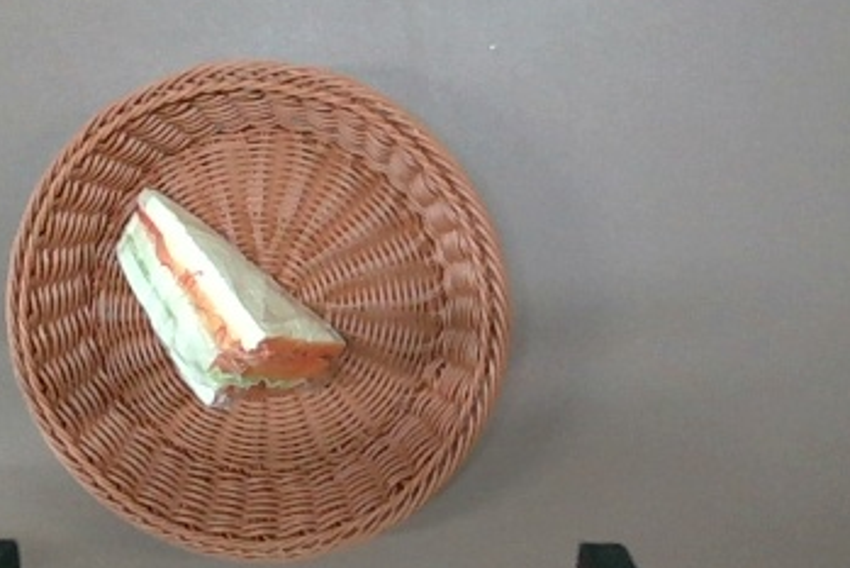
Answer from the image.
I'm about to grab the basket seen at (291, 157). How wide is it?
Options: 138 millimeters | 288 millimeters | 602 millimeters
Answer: 288 millimeters
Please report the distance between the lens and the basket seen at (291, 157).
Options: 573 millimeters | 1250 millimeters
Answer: 573 millimeters
